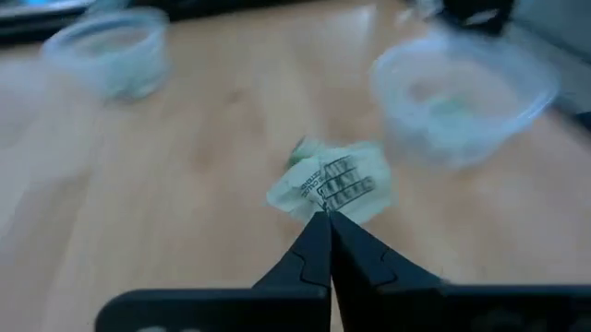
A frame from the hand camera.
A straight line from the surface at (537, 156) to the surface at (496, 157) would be 3 centimeters long.
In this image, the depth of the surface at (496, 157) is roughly 21 centimeters.
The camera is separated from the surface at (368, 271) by 6 centimeters.
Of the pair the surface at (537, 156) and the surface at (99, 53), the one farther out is the surface at (99, 53).
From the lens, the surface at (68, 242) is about 19 centimeters away.
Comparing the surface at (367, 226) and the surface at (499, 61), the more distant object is the surface at (499, 61).
